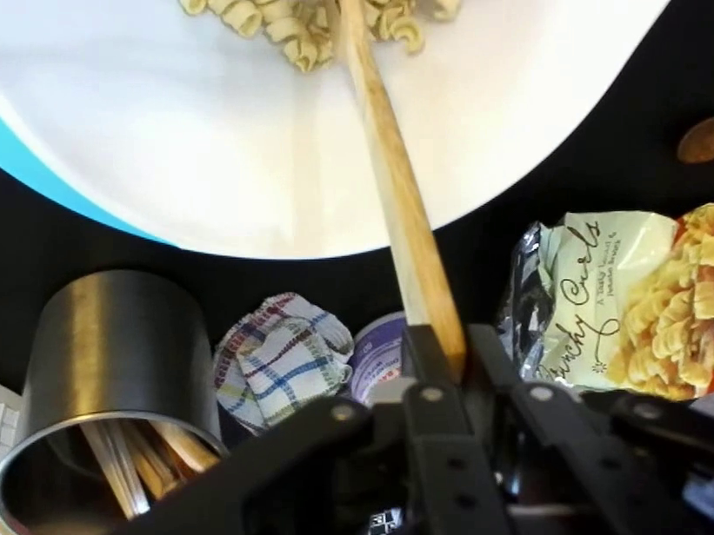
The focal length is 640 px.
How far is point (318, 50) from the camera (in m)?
0.354
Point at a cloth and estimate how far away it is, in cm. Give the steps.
Position in the image: (283, 350)
Edges: (231, 413), (330, 314)
Size in pixels = sqrt((330 - 231)^2 + (413 - 314)^2) = 140 px
Real size ≈ 13.2 cm
Depth = focal length * real size / size in pixels = 640 * 13.2 / 140 = 60.3 cm
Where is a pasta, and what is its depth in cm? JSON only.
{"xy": [303, 33], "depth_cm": 34.6}
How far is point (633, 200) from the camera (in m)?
0.554
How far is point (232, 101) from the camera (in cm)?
34.9
